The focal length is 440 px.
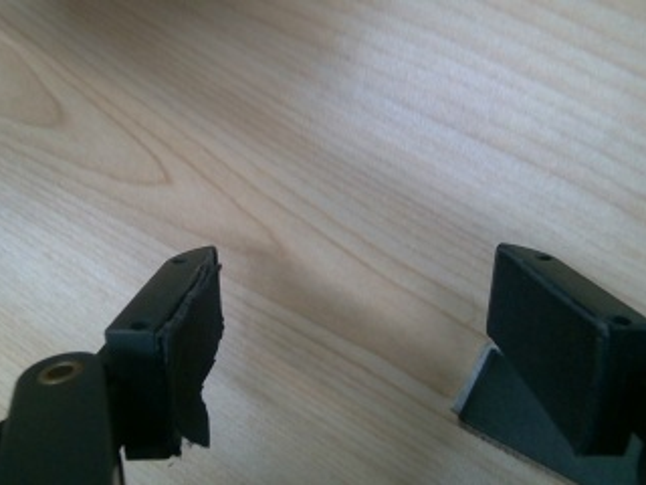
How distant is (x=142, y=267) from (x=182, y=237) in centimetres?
1.4

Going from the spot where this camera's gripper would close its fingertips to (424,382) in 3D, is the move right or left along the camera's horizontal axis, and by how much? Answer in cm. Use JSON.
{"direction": "right", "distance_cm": 2.0}

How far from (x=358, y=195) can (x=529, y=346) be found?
0.198 ft

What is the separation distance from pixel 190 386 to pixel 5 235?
0.307 feet

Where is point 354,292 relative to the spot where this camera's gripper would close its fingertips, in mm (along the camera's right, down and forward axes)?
(1, 5, 8)

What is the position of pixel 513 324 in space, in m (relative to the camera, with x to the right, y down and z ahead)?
(0.038, 0.016, 0.087)

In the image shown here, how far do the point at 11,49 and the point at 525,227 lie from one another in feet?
0.539

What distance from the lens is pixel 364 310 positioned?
0.393 ft

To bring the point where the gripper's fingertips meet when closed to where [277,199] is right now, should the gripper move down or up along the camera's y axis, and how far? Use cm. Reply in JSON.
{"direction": "up", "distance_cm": 2.1}

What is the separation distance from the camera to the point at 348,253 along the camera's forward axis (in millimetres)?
122

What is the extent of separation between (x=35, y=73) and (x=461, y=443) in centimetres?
16.5

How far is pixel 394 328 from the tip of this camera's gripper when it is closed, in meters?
0.020

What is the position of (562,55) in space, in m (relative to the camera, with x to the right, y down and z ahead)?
(0.069, -0.054, 0.126)

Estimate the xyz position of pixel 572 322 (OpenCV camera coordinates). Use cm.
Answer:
(4.0, 1.3, 7.1)

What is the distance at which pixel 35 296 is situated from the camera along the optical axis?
0.125m

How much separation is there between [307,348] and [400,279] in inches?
1.24

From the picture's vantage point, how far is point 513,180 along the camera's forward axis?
0.401 ft

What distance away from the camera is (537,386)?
0.080 meters

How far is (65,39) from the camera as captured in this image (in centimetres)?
13.5

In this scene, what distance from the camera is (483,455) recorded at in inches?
4.47

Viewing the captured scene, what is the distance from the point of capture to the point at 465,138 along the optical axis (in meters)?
0.124

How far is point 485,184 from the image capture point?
0.402 ft
